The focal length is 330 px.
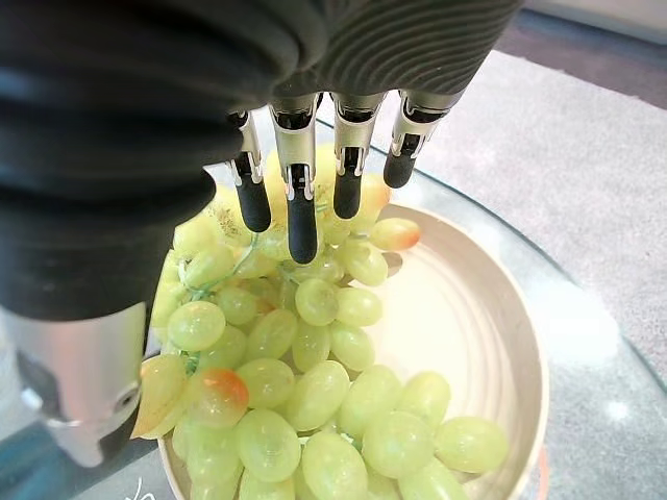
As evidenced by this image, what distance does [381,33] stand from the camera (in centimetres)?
6.9

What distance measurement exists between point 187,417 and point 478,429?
136mm

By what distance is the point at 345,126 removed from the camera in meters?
0.122

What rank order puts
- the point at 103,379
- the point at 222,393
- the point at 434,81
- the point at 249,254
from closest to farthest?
the point at 103,379
the point at 434,81
the point at 222,393
the point at 249,254

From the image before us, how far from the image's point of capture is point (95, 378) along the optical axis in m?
0.065

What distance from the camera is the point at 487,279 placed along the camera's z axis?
207 mm

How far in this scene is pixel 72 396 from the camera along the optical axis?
0.208ft

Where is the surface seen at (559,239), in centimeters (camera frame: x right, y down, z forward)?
(19.3, -2.3, 26.9)

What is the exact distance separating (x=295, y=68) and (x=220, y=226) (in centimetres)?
13.7

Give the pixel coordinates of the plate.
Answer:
(490, 323)

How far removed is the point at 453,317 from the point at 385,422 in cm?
8.1

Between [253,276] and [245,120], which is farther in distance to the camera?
[253,276]

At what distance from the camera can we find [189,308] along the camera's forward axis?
173 mm

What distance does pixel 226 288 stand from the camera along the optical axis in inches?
7.47

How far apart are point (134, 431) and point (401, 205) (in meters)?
0.205

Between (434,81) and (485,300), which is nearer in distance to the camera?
(434,81)

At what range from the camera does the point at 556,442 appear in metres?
0.176

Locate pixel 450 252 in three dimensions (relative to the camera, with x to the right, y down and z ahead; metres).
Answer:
(0.088, -0.010, 0.222)
